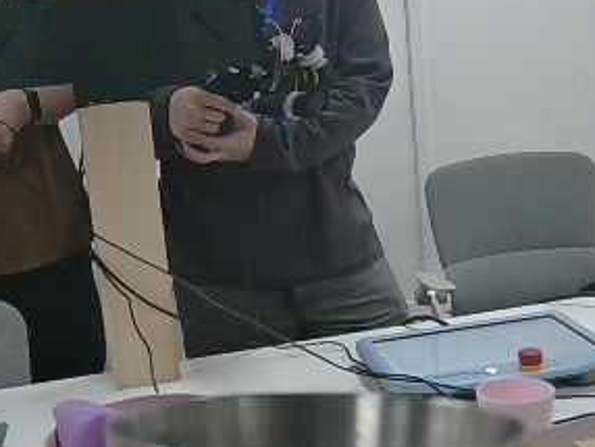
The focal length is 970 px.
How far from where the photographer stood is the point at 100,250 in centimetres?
129.5

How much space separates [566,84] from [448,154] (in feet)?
1.38

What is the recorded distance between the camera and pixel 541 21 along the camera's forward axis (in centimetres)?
287.3

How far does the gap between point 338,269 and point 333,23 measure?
41.8 centimetres

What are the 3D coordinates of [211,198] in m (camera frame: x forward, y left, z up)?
(1.625, 0.146, 0.042)

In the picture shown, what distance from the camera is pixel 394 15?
8.978ft

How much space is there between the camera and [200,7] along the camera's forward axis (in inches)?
50.67

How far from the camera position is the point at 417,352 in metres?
1.29

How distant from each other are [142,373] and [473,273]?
1268 mm

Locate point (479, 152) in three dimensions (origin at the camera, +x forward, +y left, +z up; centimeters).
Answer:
(287.5, -52.7, 20.5)

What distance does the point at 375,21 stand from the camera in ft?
5.49

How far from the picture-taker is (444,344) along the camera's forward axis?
1.32 meters

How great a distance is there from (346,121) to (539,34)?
145.3cm

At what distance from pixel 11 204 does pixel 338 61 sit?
2.016 feet

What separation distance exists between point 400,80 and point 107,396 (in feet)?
5.53

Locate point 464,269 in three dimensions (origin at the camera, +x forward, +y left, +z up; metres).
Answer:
(2.429, -0.412, -0.114)

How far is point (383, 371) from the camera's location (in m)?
1.23

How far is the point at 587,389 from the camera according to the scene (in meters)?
1.19
